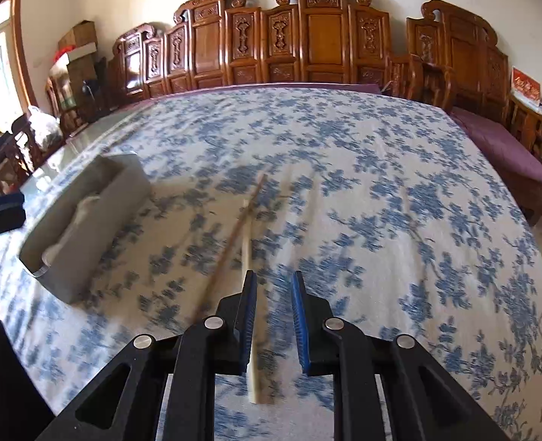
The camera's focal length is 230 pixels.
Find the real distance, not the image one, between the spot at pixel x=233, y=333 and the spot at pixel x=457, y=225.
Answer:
The distance separating the spot at pixel x=233, y=333 and the spot at pixel x=457, y=225 is roughly 25.3 centimetres.
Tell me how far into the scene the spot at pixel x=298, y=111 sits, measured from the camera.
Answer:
Along the camera's viewing axis, the spot at pixel x=298, y=111 is 44.3 centimetres out.
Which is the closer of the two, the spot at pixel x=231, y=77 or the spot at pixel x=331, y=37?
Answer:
Between the spot at pixel x=231, y=77 and the spot at pixel x=331, y=37, the one that comes first in depth is the spot at pixel x=331, y=37.
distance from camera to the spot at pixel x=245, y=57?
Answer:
The spot at pixel x=245, y=57 appears at a camera distance of 110.1 centimetres.
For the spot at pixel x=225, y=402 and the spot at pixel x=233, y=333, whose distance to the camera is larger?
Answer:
Of the two, the spot at pixel x=225, y=402 and the spot at pixel x=233, y=333, the farther is the spot at pixel x=225, y=402.
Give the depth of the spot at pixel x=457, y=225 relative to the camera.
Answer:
The camera sees the spot at pixel x=457, y=225 at a depth of 19.7 centimetres.
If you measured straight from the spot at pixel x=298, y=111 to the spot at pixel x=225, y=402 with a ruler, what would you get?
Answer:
Measured point to point, the spot at pixel x=298, y=111 and the spot at pixel x=225, y=402 are 48.2 centimetres apart.
